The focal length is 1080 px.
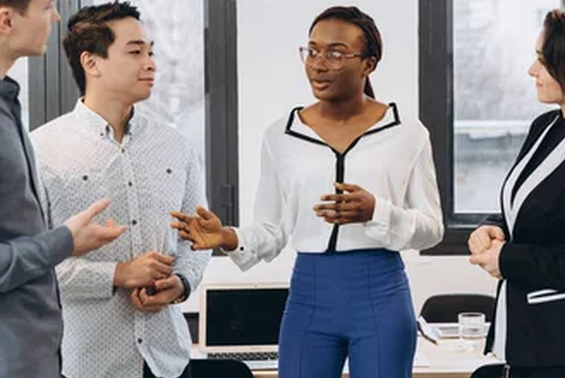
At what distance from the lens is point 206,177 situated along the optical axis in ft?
14.3

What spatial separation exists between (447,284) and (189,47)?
1411 mm

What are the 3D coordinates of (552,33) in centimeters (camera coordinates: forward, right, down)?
(233, 60, -34)

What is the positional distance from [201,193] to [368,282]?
1.79 feet

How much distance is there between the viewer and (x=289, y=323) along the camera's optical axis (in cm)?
282

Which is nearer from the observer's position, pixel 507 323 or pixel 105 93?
pixel 507 323

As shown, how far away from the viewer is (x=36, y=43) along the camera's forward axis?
7.36ft

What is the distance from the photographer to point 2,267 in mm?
2060

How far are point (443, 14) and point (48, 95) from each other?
1616 mm

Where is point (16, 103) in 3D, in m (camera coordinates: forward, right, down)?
(2.25, -0.55, -0.18)

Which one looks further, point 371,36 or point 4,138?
point 371,36

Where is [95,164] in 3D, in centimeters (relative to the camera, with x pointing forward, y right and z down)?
(274, -47, -6)

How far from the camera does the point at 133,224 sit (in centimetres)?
276

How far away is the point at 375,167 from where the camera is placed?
110 inches

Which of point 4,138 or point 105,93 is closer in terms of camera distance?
point 4,138

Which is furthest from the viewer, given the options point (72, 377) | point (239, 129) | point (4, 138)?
point (239, 129)

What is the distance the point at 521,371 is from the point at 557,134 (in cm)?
53

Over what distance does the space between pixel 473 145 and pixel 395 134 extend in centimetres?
160

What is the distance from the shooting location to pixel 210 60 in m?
4.33

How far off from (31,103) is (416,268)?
1.68 m

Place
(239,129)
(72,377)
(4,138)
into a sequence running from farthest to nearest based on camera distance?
(239,129)
(72,377)
(4,138)

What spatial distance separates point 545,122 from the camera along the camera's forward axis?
247 centimetres

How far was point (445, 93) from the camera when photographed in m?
4.27
